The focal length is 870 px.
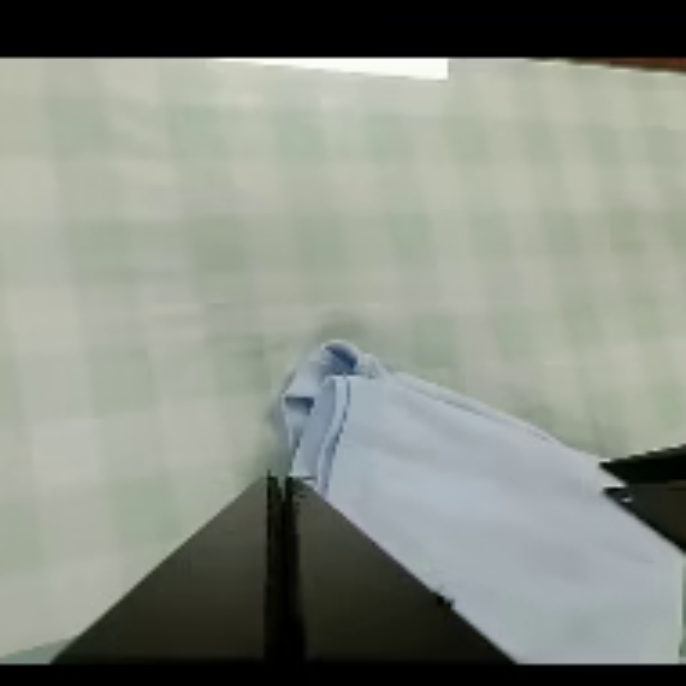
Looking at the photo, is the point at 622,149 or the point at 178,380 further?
the point at 622,149

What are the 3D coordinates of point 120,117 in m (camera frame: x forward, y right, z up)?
(0.530, -0.136, 0.139)

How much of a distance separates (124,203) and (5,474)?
0.17m

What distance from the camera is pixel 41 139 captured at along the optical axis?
50.0 centimetres

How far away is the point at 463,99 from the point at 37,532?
0.46 m

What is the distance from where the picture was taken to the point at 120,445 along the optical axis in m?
0.48

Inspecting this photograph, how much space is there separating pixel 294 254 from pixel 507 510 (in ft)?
0.77

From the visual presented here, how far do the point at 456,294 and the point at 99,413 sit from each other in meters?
0.28

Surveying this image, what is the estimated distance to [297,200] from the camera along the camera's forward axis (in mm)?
584

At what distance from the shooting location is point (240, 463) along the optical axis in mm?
519

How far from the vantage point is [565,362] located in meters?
0.68

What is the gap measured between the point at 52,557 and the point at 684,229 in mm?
612

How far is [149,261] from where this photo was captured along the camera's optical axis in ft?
1.70

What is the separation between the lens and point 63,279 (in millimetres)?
487

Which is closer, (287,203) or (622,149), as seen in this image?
(287,203)

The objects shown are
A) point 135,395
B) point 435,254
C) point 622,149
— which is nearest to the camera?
point 135,395

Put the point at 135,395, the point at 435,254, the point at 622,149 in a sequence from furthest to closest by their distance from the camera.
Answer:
1. the point at 622,149
2. the point at 435,254
3. the point at 135,395

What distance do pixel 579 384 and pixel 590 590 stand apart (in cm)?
15.5

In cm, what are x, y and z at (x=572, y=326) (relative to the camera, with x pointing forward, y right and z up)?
(69.2, 17.9, 1.3)

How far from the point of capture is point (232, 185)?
0.56m

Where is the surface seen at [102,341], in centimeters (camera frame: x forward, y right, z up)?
(49.1, -13.8, 0.1)

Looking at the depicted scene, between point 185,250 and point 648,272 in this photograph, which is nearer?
point 185,250

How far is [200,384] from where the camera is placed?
0.52 meters
